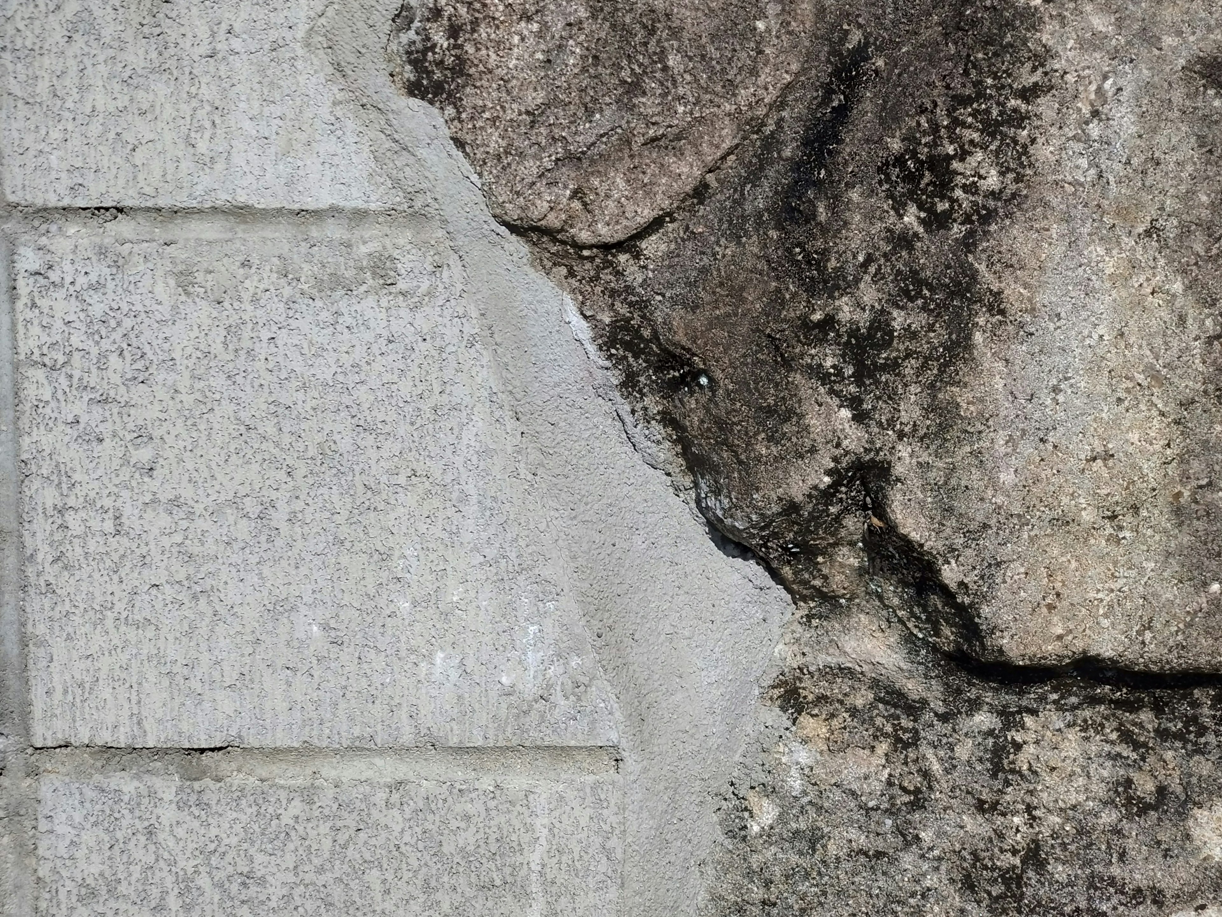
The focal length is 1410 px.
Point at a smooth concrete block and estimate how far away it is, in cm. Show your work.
Position in the image: (282, 498)
Edge pixels: (14, 268), (615, 742)
Size in pixels = √((615 − 14)² + (742 − 268)²) = 765 px
True size ≈ 28.0 cm
Depth = focal length × true size / size in pixels = 1410 × 28.0 / 765 = 51.6 cm
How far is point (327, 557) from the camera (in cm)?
51.6
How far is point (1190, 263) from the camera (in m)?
0.491
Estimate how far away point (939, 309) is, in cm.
49.7
